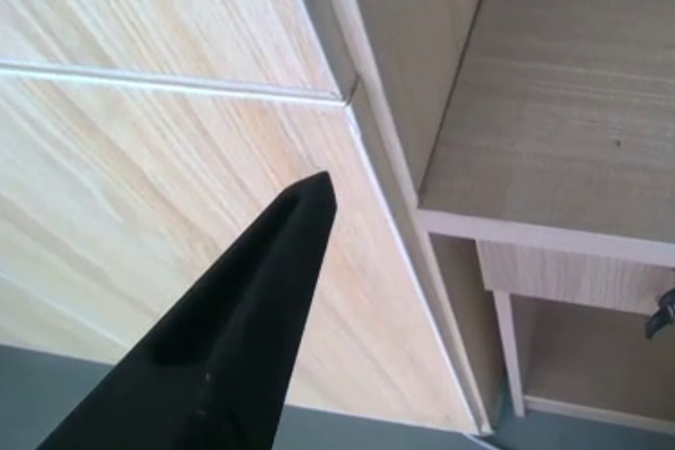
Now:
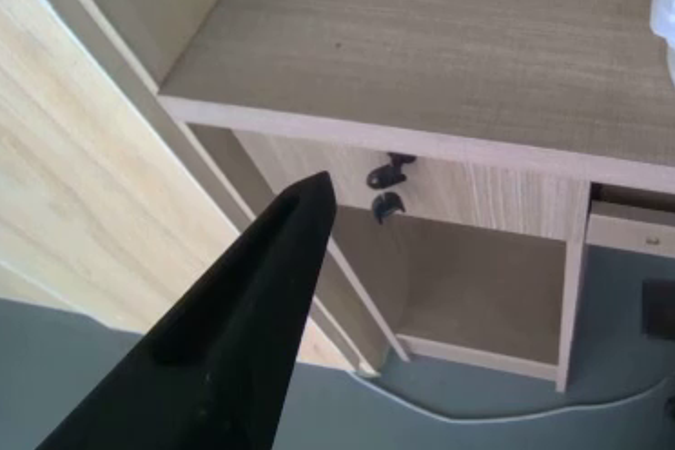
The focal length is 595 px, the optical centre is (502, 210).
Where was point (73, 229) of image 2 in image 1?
hidden
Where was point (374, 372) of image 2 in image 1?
[490, 431]
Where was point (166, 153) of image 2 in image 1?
[401, 265]
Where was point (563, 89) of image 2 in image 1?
out of view
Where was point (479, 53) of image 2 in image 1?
out of view
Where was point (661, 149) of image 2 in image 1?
out of view
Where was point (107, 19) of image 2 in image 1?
[397, 134]
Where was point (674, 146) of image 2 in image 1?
out of view
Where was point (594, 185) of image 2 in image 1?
out of view
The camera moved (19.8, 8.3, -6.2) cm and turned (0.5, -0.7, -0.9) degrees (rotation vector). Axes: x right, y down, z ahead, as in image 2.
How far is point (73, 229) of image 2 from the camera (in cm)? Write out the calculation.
Match in image 1: hidden, so can't triangulate
Depth by eye ≈ 62.9 cm
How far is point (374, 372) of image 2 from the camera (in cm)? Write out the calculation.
Match in image 1: (490, 431)
Lens distortion: small
Without the rotation = (490, 431) rotated by (-0.5, 0.7, 0.9) degrees = (494, 437)
Parallax in x = 494 - 374 = 120 px
Pixels from centre = 494 - 502 = -8 px
Depth = (focal length × move right - pixels from centre × move ahead) / parallax = (595 × 19.8 - (-8) × (-6.2)) / 120 = (11781 - 49.6) / 120 = 11731.4 / 120 = 97.8 cm
